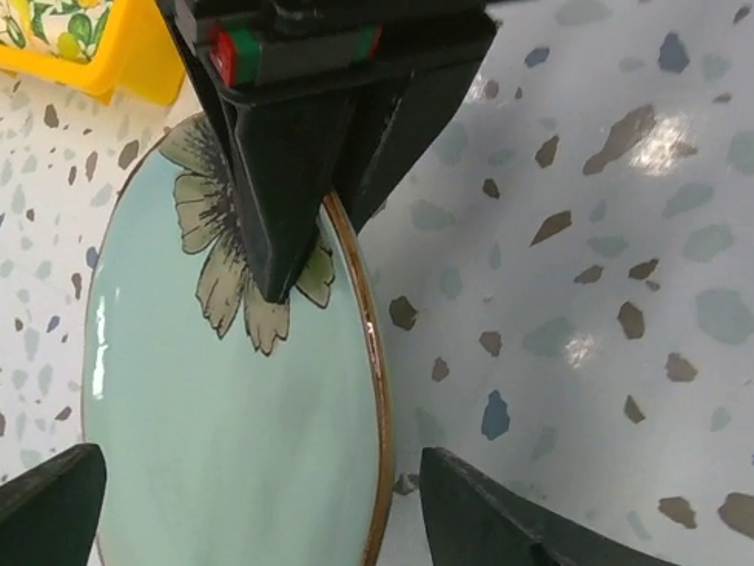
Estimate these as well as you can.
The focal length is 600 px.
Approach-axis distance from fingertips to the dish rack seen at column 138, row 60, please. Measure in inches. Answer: Approximately 10.3 inches
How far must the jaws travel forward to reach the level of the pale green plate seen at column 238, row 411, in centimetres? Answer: Approximately 4.1 centimetres
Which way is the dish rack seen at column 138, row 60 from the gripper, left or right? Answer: Left
